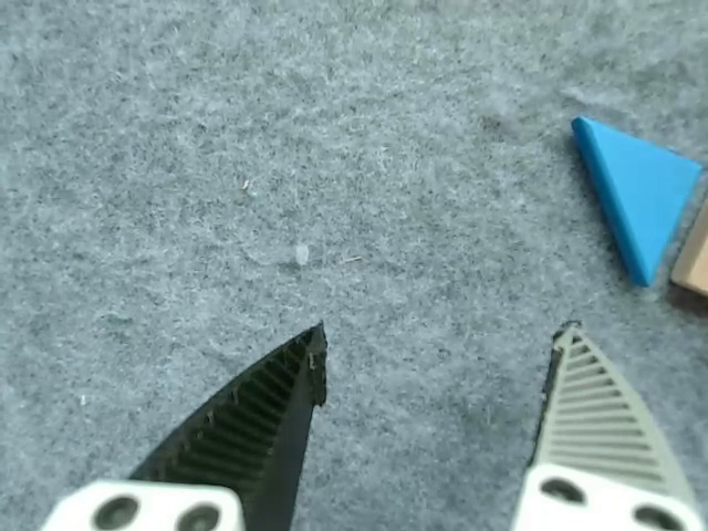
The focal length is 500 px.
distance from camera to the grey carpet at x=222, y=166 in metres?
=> 0.146m.
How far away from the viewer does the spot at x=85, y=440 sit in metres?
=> 0.154m.
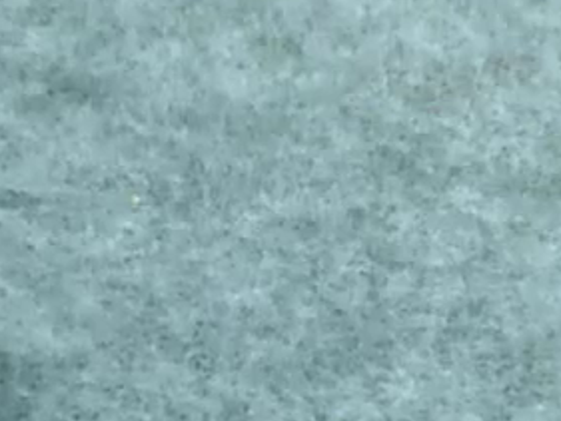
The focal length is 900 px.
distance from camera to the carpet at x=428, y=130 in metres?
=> 0.158m.
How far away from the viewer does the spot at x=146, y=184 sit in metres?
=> 0.146m.
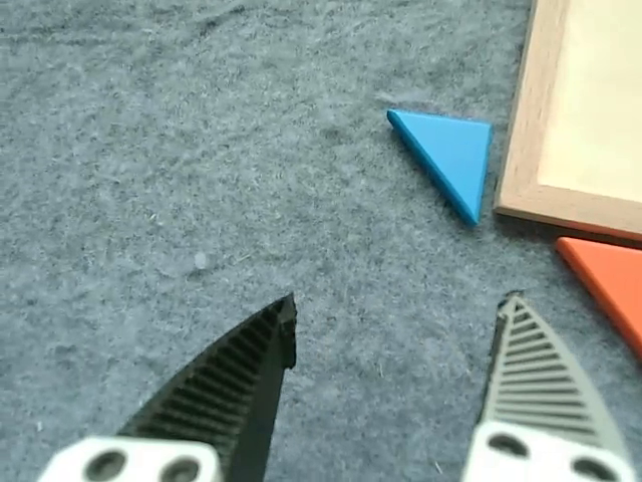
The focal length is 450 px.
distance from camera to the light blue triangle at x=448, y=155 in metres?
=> 0.145m.
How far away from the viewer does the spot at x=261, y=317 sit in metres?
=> 0.117m.
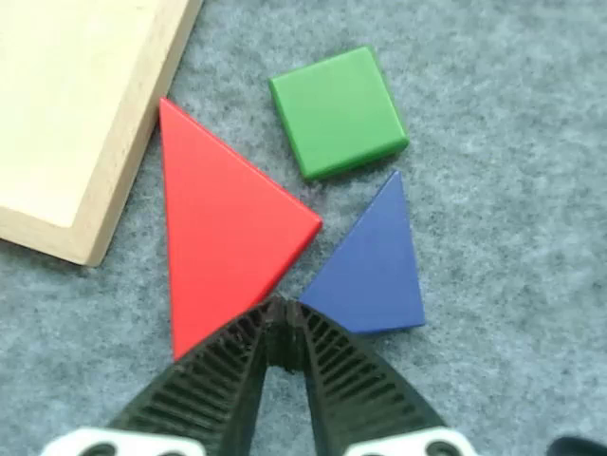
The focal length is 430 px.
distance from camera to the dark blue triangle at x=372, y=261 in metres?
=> 0.126m.
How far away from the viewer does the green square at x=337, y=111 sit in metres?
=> 0.133m.
